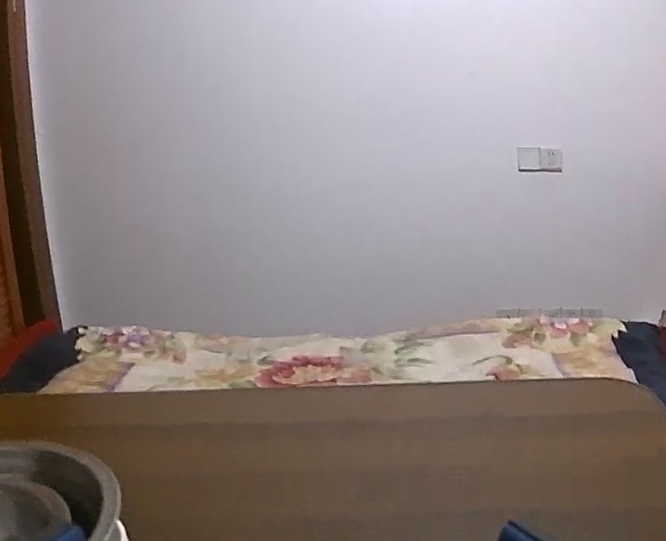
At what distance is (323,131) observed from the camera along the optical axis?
7.487 ft

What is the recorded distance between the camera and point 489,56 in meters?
2.161

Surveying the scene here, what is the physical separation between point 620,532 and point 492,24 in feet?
7.069

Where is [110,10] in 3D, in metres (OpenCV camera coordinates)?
(-0.873, -1.093, 2.277)

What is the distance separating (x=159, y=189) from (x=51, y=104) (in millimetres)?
628

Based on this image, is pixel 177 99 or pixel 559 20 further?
pixel 177 99

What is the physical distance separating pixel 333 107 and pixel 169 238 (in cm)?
81.9

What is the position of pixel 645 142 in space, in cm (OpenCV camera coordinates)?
(117.8, -52.5, 213.5)

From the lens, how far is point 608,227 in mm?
2213

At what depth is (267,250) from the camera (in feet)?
7.822

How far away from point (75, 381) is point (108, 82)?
4.848 feet

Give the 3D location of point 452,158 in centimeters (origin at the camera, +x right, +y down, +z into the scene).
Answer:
(43.5, -41.7, 224.7)

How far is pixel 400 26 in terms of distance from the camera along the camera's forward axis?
2.179 metres

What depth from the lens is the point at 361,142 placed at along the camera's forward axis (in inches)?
89.57

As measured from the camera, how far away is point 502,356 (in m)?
1.383

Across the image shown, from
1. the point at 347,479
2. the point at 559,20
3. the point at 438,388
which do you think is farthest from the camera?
the point at 559,20

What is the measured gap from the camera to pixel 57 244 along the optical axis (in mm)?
2483

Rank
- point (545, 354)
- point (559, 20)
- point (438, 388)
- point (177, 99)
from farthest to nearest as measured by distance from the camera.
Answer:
point (177, 99)
point (559, 20)
point (545, 354)
point (438, 388)

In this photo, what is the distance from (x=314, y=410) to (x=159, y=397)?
0.525 feet

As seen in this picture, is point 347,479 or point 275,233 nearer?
point 347,479

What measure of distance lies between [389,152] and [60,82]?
4.505 feet

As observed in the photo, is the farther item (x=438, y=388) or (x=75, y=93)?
(x=75, y=93)

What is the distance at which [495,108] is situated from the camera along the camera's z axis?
86.36 inches
